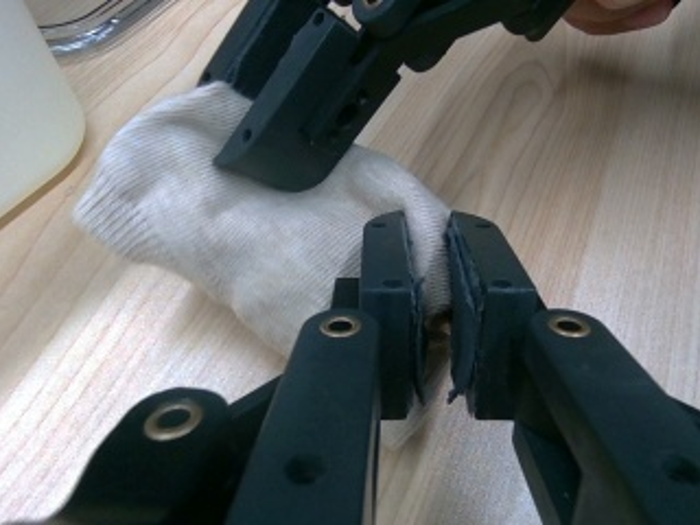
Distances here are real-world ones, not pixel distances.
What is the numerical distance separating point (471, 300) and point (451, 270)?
1.4 centimetres

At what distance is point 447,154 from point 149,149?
0.316 ft

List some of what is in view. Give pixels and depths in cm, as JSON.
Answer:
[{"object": "sock", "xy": [202, 230], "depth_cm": 9.8}]

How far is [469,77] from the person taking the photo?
180 mm

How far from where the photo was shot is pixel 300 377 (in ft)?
0.207

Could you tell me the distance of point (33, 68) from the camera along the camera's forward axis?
0.139 metres

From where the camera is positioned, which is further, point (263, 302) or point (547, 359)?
point (263, 302)

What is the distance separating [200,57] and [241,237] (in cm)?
12.7

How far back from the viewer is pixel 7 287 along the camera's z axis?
0.138m

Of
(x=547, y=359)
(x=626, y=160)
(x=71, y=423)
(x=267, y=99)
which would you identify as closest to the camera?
(x=547, y=359)

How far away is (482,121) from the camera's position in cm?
16.7

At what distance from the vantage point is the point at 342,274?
0.099 meters

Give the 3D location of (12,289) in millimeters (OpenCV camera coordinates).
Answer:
(-92, 7, 138)

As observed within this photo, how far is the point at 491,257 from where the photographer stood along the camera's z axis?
85mm

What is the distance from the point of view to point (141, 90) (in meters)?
0.183

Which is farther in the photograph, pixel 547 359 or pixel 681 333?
pixel 681 333

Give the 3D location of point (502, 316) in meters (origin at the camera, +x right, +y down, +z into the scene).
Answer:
(0.025, 0.009, 0.075)

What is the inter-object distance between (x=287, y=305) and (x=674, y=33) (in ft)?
0.681
